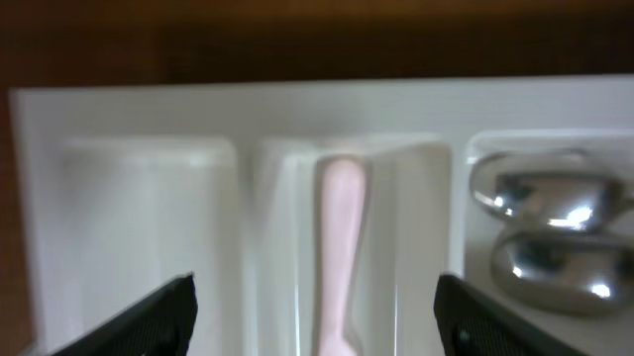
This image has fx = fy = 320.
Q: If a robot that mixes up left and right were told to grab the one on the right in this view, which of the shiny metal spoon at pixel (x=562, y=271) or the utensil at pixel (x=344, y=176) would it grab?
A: the utensil
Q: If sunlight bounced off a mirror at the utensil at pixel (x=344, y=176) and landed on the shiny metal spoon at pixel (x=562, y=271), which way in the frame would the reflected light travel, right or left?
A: right
